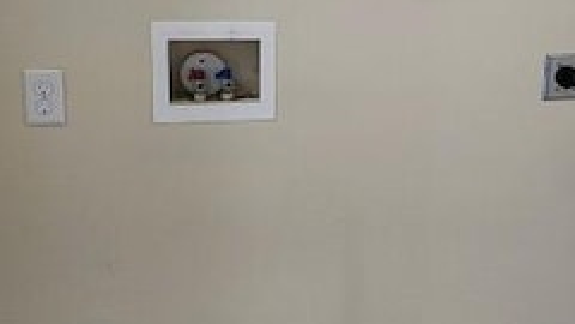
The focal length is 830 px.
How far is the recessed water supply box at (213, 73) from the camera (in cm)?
185.7
